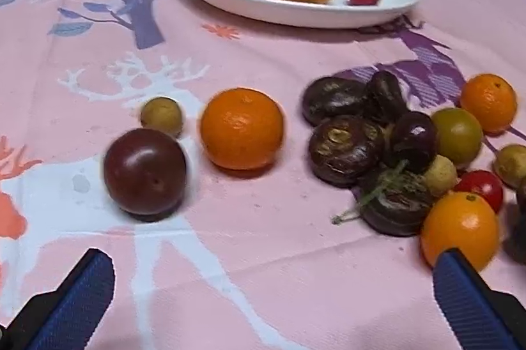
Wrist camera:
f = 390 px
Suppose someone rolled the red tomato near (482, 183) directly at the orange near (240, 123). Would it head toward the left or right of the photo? left
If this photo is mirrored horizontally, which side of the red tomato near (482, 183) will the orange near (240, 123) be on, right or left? right
